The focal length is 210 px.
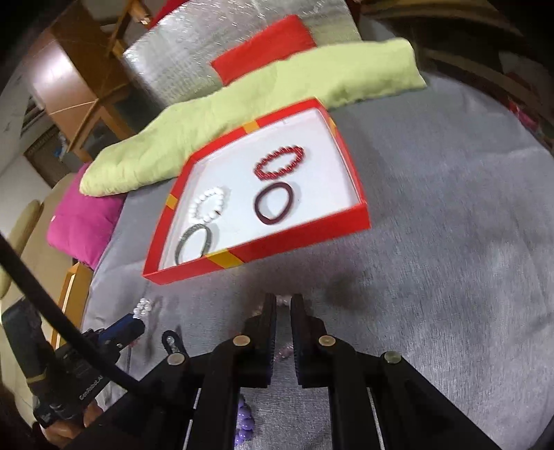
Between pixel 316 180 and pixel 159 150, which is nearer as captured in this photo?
pixel 316 180

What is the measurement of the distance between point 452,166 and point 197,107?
18.84 inches

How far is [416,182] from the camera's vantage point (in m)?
0.17

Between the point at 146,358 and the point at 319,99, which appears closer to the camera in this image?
the point at 146,358

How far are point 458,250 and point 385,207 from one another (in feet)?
0.24

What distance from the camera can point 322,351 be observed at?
0.241 feet

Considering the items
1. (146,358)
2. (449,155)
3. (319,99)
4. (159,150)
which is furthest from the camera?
(159,150)

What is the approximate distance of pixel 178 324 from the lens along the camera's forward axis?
194 mm

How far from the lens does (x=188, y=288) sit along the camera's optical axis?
215 mm

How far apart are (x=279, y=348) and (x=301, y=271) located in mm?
62

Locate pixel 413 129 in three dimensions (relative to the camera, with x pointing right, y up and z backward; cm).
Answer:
(17.3, 14.8, -20.7)

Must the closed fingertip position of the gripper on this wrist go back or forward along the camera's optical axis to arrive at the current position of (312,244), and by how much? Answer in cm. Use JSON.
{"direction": "forward", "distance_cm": 4.7}

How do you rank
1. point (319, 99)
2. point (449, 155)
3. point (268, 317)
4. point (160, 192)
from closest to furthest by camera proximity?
1. point (268, 317)
2. point (449, 155)
3. point (319, 99)
4. point (160, 192)

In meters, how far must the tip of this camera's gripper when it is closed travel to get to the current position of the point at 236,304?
0.06

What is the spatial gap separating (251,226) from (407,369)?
18.7 centimetres

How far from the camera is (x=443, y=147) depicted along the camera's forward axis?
0.17 meters

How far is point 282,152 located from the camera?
258 mm

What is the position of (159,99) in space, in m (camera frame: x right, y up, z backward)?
(-0.598, 0.709, -0.739)

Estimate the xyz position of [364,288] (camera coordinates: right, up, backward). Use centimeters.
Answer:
(5.8, -3.1, -13.9)

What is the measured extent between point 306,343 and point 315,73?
0.40m

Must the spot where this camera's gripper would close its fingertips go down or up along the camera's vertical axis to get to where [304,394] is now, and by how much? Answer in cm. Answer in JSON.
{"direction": "down", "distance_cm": 6.3}

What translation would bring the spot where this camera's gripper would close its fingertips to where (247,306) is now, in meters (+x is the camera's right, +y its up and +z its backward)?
(-0.029, -0.016, -0.042)

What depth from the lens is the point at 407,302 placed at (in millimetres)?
119

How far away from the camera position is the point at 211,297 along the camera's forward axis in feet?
0.64

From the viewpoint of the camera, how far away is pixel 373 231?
16.0 centimetres

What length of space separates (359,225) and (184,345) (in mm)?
193

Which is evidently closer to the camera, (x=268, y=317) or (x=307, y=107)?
(x=268, y=317)
